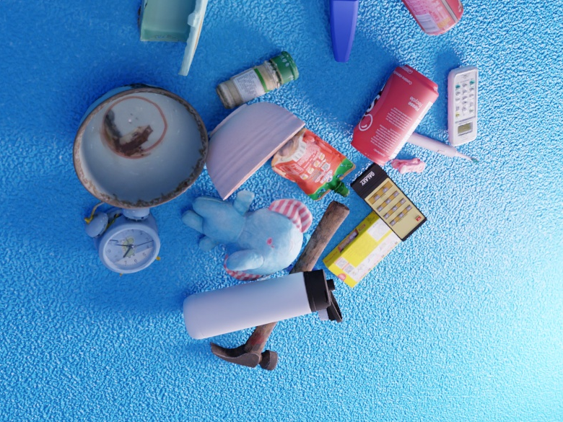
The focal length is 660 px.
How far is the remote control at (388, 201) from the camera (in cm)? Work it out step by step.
Edge pixels: (362, 173), (415, 230)
Physical span across the view ≈ 12.7 cm
Apparent span = √((415 - 362)² + (230 - 173)²) = 78 px
Distance from the camera = focal length · physical span / apparent span = 660 · 12.7 / 78 = 107.5 cm
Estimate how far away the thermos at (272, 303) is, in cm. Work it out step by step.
Edge pixels: (183, 315), (333, 295)
Physical span across the view ≈ 23.3 cm
Apparent span = √((333 - 183)² + (315 - 295)²) = 151 px
Distance from the camera = focal length · physical span / apparent span = 660 · 23.3 / 151 = 101.8 cm
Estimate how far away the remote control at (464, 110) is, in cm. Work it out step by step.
Edge pixels: (462, 66), (462, 144)
Physical span across the view ≈ 12.4 cm
Apparent span = 144 - 66 = 78 px
Distance from the camera = focal length · physical span / apparent span = 660 · 12.4 / 78 = 104.9 cm
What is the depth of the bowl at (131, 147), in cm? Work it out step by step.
Edge pixels: (72, 147), (206, 147)
Physical span across the view ≈ 16.7 cm
Apparent span = 206 - 72 = 134 px
Distance from the camera = focal length · physical span / apparent span = 660 · 16.7 / 134 = 82.3 cm
